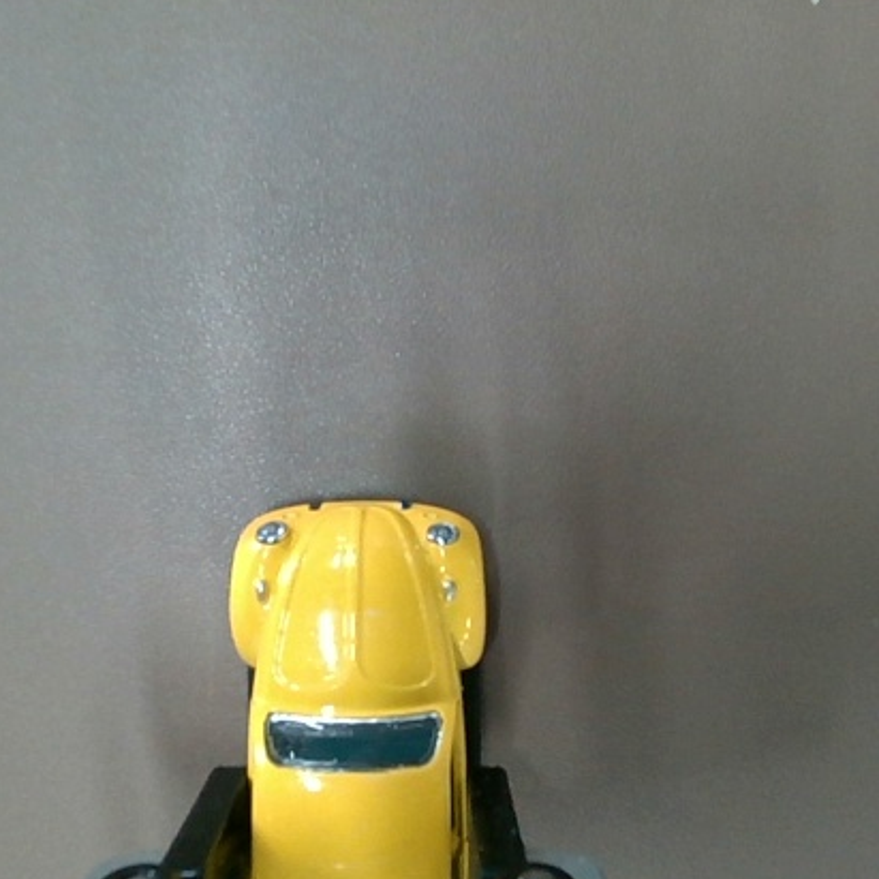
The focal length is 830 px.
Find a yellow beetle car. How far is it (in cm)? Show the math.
Location: (356, 595)
Edge pixels: (249, 751), (465, 751)
Size in the image = 465 − 249 = 216 px
Physical size ≈ 3.7 cm
Distance = focal length × physical size / size in the image = 830 × 3.7 / 216 = 14.2 cm
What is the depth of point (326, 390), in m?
0.159
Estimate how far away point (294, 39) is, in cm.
15.3
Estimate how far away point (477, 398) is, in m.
0.158
